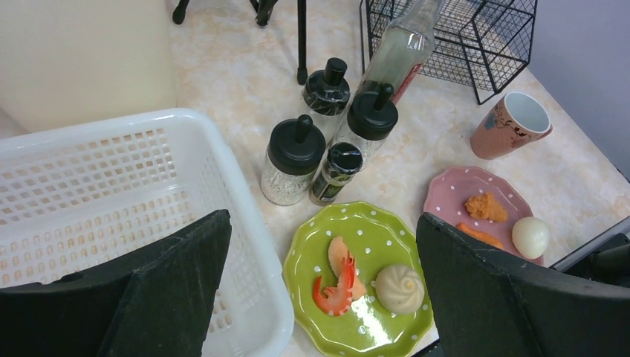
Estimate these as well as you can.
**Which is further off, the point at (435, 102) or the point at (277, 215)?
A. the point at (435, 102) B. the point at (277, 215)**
A

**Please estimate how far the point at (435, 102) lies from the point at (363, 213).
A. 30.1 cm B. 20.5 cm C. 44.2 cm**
A

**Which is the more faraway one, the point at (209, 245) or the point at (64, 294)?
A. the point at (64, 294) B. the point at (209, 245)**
B

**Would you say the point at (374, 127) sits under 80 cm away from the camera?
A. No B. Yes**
B

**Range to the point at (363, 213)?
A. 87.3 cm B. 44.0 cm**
B

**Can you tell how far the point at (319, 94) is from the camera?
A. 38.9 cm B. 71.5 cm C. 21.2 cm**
A

